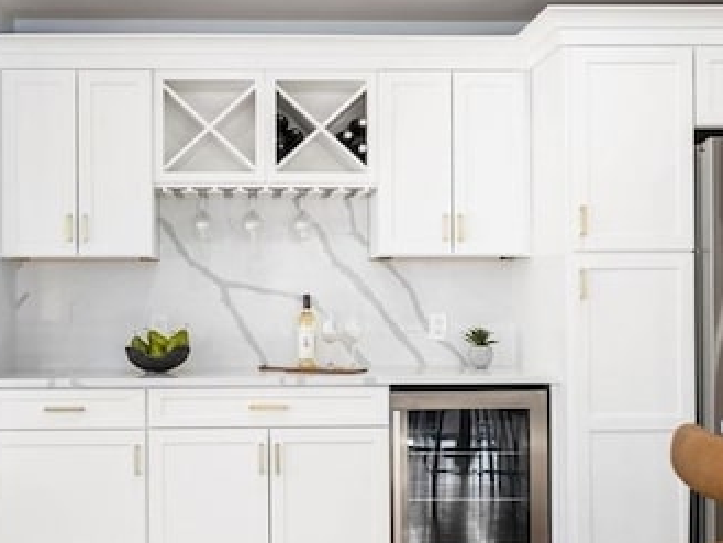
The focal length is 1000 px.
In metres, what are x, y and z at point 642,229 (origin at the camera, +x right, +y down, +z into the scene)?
(1.07, -0.16, 3.98)

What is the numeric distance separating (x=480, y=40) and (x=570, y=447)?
1740mm

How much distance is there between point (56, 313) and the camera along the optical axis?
445 centimetres

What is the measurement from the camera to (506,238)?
14.4 ft

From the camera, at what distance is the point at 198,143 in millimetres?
4299

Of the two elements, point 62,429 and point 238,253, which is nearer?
point 62,429

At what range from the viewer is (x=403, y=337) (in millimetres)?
4665

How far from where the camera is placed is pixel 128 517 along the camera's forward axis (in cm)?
384

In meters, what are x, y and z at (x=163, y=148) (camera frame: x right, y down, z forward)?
(-0.85, -0.53, 4.28)

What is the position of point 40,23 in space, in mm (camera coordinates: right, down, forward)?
(-1465, -1136, 4498)

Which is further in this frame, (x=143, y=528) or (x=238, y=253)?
(x=238, y=253)

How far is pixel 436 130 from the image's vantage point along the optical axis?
434 cm

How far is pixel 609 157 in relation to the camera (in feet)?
13.1

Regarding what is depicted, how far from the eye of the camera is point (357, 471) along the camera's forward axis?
3.97 meters

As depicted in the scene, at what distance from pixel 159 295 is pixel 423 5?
5.74 ft

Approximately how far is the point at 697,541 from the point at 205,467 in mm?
1962

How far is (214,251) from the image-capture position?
180 inches

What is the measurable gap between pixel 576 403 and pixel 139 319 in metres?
1.94

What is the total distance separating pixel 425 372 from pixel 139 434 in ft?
4.02

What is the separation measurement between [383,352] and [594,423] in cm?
108
